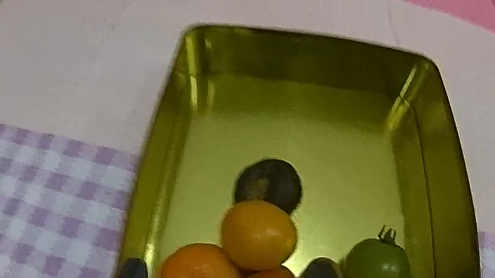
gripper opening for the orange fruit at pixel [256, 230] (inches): 1.4
